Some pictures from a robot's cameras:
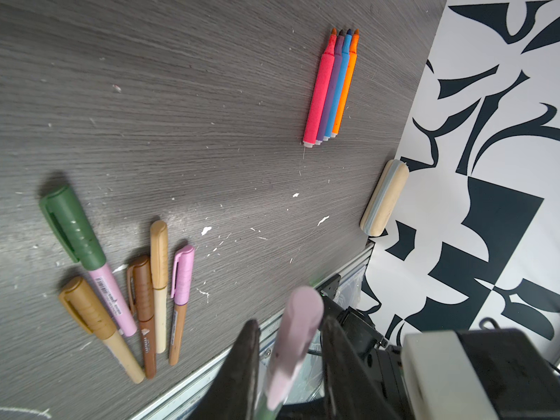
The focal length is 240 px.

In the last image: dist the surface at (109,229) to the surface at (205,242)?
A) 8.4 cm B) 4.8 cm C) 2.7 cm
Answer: A
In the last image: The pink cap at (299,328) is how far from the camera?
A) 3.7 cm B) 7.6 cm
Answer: B
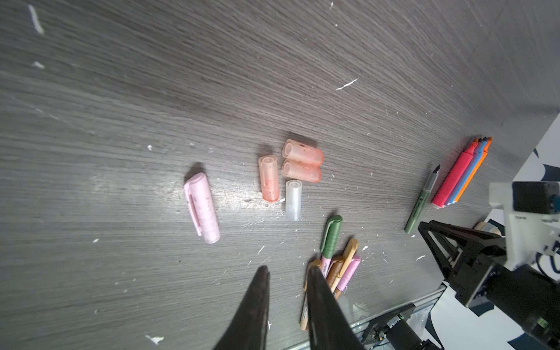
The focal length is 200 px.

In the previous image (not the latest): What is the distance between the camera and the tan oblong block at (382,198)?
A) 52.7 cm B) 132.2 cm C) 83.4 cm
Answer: A
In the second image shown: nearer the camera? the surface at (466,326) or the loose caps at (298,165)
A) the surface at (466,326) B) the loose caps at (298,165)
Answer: B
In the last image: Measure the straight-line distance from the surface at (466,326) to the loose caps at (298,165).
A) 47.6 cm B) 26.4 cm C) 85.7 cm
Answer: C
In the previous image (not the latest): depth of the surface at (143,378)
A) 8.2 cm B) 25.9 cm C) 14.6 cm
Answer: B
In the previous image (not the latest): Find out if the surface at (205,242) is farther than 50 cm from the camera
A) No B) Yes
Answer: A
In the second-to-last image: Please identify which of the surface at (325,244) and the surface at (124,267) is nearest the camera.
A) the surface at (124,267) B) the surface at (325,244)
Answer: A
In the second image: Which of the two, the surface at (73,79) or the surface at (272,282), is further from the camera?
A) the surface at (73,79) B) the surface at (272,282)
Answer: B
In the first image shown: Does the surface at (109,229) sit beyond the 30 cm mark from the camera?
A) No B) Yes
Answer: A
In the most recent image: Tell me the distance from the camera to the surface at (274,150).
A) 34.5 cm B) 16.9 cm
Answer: B
